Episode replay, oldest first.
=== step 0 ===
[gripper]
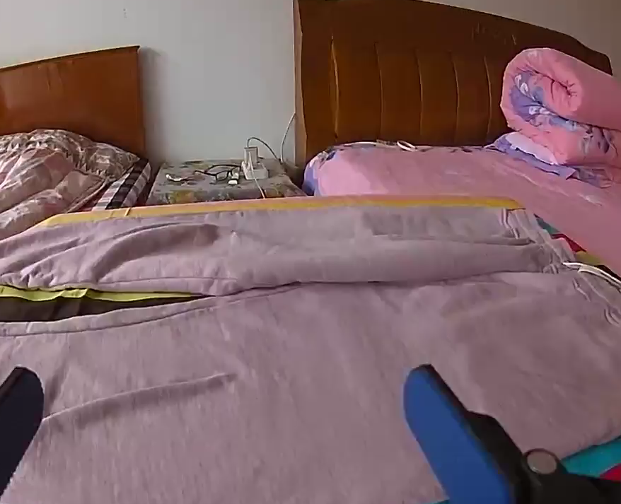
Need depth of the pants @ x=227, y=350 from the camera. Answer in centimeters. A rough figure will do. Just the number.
32

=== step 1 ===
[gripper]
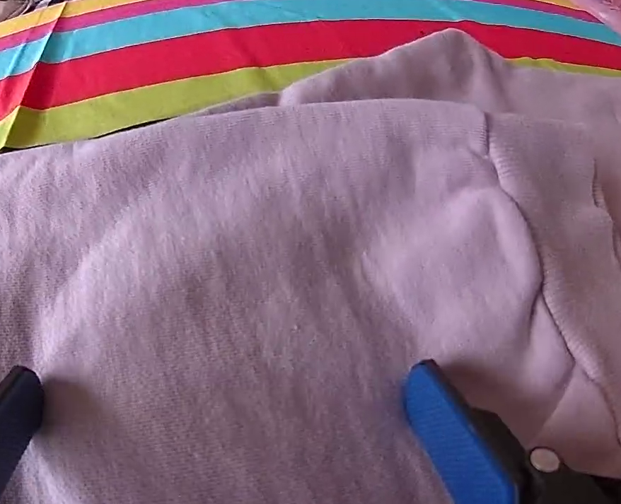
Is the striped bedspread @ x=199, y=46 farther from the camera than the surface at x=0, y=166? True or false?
True.

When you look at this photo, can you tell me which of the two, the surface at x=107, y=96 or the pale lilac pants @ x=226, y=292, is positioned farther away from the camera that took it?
surface at x=107, y=96

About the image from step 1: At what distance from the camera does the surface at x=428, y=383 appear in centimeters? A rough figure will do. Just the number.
10

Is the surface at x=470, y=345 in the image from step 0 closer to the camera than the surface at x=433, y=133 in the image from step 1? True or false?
False.

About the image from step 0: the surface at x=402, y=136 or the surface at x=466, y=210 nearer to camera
surface at x=466, y=210

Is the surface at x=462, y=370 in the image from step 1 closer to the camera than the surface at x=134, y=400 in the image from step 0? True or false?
True.

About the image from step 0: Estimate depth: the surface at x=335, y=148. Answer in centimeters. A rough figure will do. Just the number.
152

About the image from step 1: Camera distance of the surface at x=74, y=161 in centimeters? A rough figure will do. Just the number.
13

